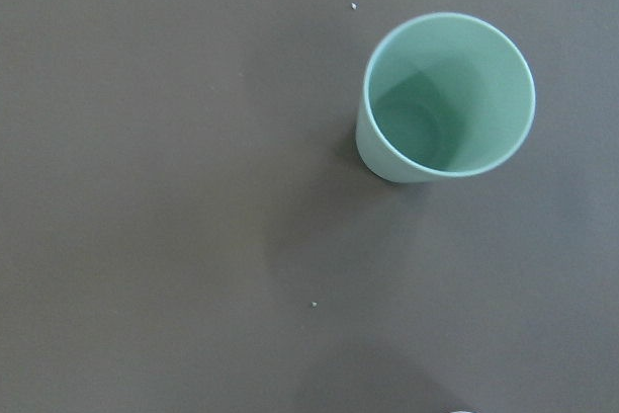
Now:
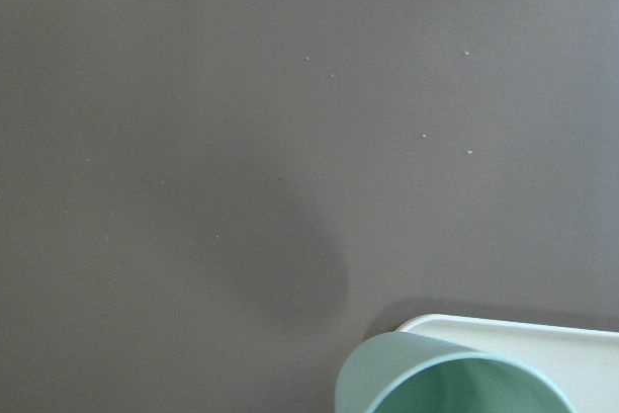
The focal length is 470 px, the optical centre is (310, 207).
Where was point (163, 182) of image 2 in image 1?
out of view
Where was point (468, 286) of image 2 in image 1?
out of view
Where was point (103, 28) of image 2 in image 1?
out of view
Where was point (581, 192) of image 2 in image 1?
out of view
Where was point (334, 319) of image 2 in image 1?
out of view
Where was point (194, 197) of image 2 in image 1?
out of view
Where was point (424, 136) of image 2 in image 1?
out of view
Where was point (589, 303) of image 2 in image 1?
out of view
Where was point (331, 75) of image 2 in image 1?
out of view
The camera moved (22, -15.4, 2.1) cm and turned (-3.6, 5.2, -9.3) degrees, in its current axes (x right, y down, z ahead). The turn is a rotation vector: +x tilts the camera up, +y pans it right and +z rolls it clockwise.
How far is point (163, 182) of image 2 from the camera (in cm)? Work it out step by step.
Match in image 1: out of view, so can't triangulate
Estimated depth ≈ 26.1 cm
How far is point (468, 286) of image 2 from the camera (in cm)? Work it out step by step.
Match in image 1: out of view, so can't triangulate
Estimated depth ≈ 29.0 cm
